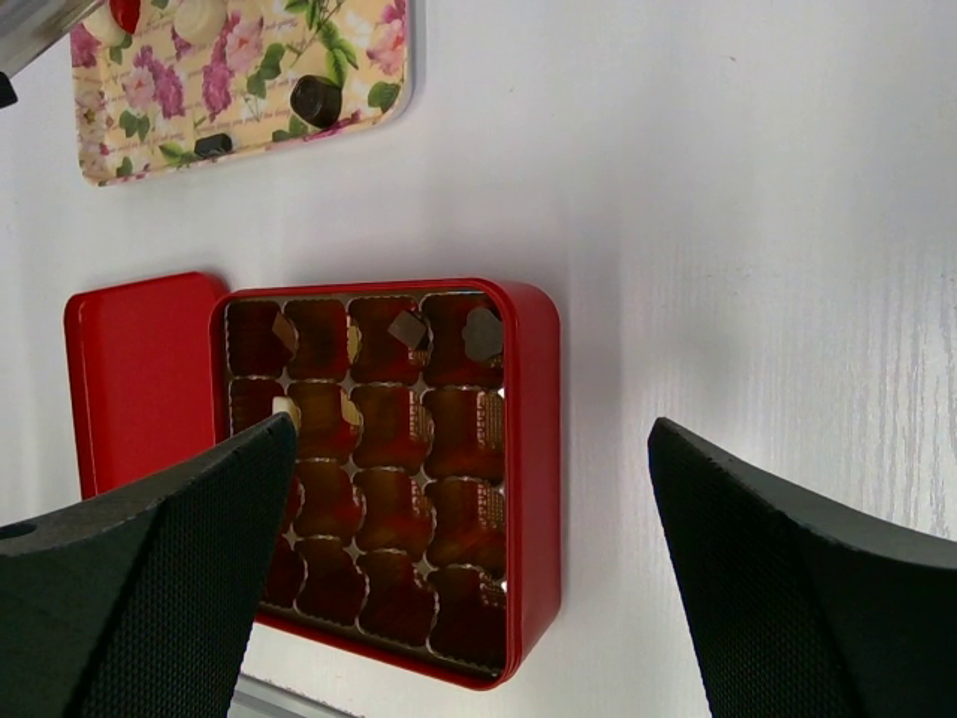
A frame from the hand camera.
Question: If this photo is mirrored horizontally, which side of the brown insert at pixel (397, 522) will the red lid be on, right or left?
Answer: right

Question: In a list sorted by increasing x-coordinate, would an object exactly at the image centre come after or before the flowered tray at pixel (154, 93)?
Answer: after

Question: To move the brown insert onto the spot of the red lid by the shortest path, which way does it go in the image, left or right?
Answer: left

